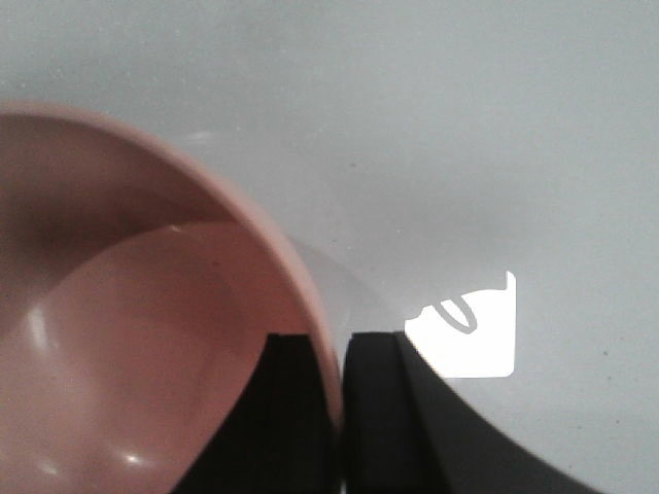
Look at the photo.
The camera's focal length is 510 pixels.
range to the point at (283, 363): 10 centimeters
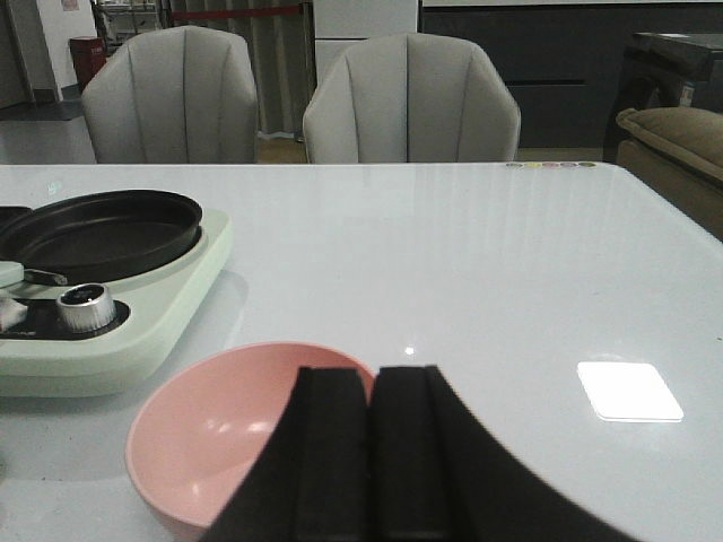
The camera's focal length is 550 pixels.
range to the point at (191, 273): 44 centimeters
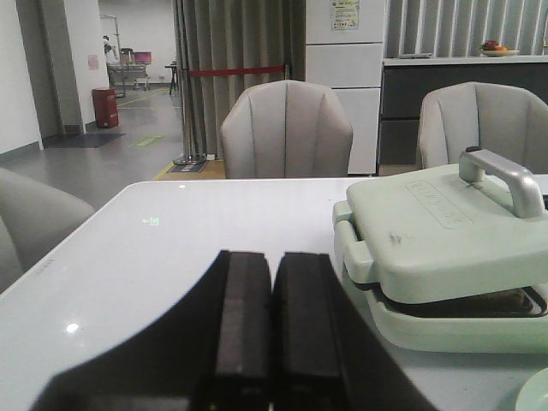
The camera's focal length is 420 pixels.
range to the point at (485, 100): 136 centimeters
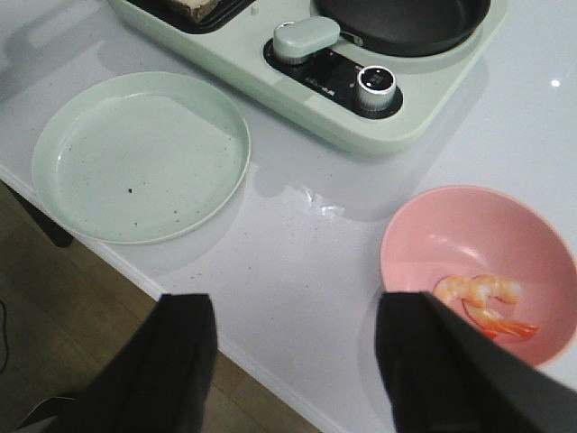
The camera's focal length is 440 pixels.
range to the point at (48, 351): 107 centimeters
